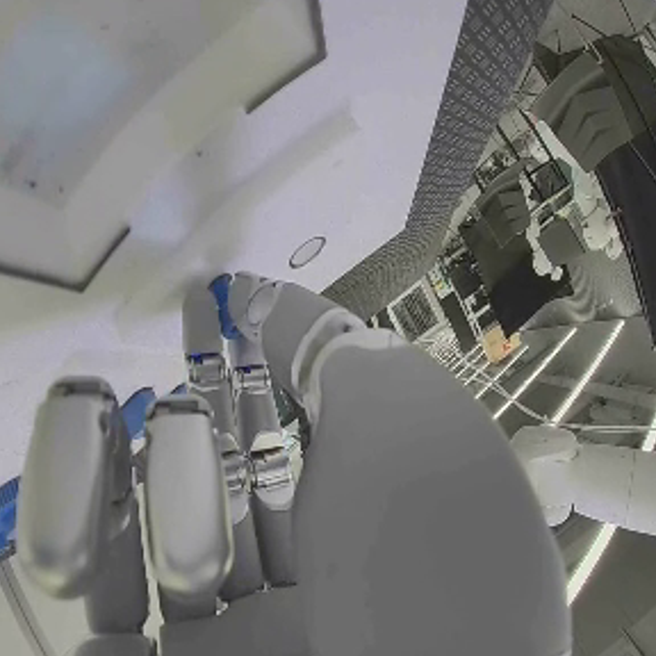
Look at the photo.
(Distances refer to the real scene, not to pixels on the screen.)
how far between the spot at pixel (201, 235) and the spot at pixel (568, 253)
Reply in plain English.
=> distance from the spot at pixel (201, 235) to the spot at pixel (568, 253) is roughly 107.9 in
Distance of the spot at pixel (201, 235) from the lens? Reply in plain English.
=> The estimated depth of the spot at pixel (201, 235) from the camera is 3.8 in.
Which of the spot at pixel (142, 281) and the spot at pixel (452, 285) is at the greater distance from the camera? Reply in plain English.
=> Of the spot at pixel (142, 281) and the spot at pixel (452, 285), the camera is farther from the spot at pixel (452, 285).
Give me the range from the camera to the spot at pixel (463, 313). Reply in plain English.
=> The spot at pixel (463, 313) sits 135.9 in from the camera.
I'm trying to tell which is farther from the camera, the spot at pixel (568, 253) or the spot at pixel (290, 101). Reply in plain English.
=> In terms of distance to the camera, between the spot at pixel (568, 253) and the spot at pixel (290, 101) the larger belongs to the spot at pixel (568, 253).
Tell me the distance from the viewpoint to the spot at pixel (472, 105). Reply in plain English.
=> The image puts the spot at pixel (472, 105) at a depth of 5.7 in.
